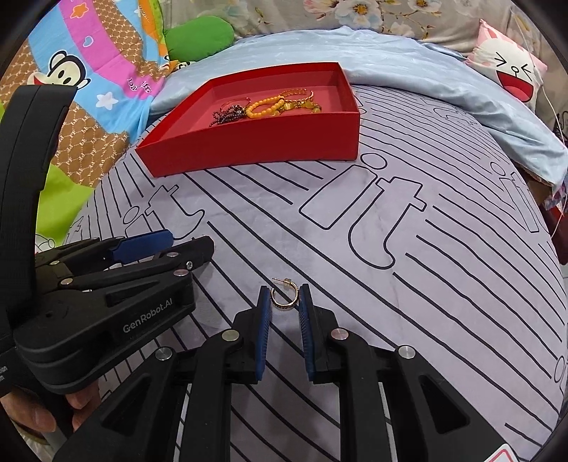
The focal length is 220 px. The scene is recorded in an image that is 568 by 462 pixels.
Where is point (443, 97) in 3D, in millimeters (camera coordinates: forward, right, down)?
(262, 293, -262)

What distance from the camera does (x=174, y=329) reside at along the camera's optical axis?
0.432ft

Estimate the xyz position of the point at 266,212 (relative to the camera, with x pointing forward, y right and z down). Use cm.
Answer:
(17.2, -1.5, -2.1)

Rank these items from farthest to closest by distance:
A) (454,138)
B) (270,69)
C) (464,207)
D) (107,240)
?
1. (270,69)
2. (454,138)
3. (464,207)
4. (107,240)

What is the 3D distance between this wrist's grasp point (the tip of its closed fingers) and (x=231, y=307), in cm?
3.8

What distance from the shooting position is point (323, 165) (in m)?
0.193

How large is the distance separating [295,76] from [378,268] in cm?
35.3

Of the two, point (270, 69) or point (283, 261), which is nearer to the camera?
point (283, 261)

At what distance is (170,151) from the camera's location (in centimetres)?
19.8

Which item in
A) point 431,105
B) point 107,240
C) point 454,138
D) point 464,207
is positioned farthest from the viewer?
point 431,105

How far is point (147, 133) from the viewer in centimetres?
34.5

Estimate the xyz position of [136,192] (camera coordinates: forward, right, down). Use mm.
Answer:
(230, -190, -60)

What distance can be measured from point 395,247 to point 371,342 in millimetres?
66

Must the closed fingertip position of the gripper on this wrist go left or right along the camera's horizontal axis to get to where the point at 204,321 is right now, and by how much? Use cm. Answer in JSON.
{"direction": "left", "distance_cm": 5.5}

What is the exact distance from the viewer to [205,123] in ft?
0.971

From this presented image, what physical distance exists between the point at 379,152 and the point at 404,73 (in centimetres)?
26.6

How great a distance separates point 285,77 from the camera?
12.27 inches

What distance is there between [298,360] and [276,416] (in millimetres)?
37

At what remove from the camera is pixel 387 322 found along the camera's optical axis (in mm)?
114

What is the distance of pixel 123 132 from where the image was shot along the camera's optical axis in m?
0.336

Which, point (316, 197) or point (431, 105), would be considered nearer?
point (316, 197)

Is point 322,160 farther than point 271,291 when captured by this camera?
Yes

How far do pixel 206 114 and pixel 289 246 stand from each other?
1.007 feet

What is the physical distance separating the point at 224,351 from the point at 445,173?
0.230m

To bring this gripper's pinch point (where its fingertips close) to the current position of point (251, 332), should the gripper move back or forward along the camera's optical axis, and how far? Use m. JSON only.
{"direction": "back", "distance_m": 0.050}

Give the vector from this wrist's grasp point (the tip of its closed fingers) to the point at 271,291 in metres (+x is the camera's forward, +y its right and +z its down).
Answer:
(0.006, -0.010, -0.004)

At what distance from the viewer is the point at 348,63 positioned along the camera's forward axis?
0.309 meters
